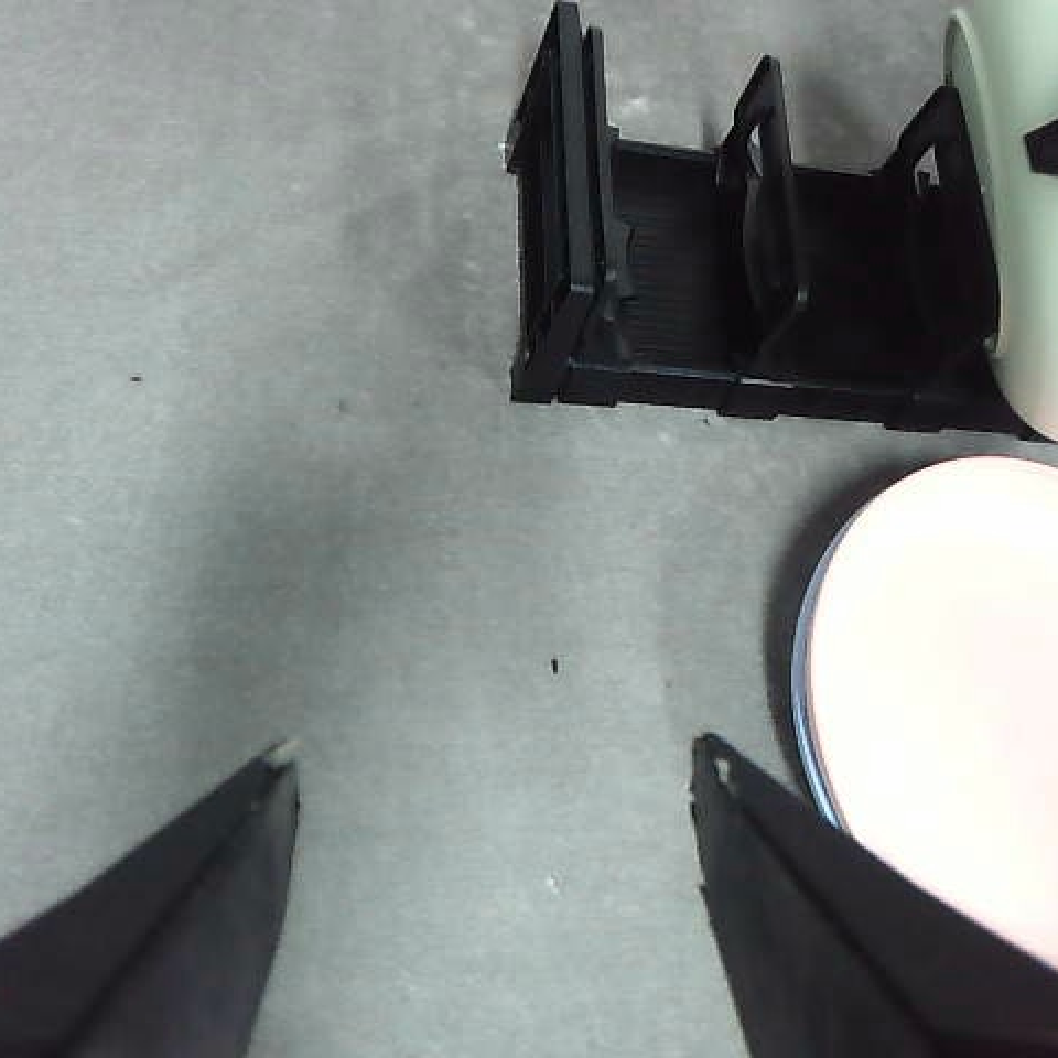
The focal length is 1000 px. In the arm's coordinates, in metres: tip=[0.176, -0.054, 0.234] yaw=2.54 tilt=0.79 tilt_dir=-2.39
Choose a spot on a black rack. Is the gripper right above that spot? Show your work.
Black rack: at (732, 281)
Going straight down, the gripper lands at: (357, 889)
Error right in the picture: about 0.139 m
Error up in the picture: about 0.235 m
Picture right, in the arm's axes = (cos(yaw), sin(yaw)) = (cos(2.54), sin(2.54)) = (-0.824, 0.566)
Picture up, in the arm's axes = (-sin(yaw), cos(yaw)) = (-0.566, -0.824)
Move = error right * picture right + error up * picture up = 0.139 * (-0.824, 0.566) + 0.235 * (-0.566, -0.824) = (-0.248, -0.115) m
Target = tip + move = (0.176, -0.054) + (-0.248, -0.115) = (-0.072, -0.169) m
Length of the move = sqrt((-0.248)^2 + (-0.115)^2) = 0.273 m
Lined up (within 0.02 m)? 0.273 >= 0.02, so no
